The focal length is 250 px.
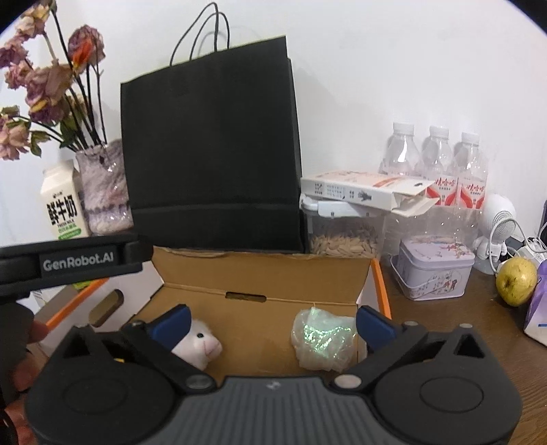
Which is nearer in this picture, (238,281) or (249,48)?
(249,48)

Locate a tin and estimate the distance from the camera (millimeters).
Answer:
[437, 270], 276 millimeters

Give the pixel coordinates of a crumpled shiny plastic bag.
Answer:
(321, 342)

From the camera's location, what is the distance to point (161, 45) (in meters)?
0.316

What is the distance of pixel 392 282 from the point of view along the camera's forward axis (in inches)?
13.42

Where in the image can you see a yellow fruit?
(516, 280)

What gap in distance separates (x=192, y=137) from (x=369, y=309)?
0.276 metres

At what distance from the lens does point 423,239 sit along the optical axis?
32.5 cm

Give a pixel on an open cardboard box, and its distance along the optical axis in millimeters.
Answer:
[263,280], 321 millimeters

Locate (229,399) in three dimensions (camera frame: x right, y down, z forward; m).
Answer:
(-0.010, 0.034, 0.049)

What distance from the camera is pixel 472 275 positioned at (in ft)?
1.069

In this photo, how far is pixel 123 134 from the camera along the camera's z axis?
29.3 cm

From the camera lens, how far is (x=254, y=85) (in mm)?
238

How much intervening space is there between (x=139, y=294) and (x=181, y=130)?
23.0cm

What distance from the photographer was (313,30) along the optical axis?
28.2cm

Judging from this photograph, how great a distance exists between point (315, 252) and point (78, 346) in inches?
11.70

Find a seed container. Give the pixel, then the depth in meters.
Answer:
[345, 233], 0.320 meters

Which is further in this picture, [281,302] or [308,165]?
[308,165]

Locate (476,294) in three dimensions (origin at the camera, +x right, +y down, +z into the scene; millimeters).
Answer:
(300, 70, 284)

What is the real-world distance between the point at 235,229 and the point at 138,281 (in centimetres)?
16.2

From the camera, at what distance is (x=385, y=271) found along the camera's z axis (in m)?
0.365

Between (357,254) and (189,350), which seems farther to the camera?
(357,254)
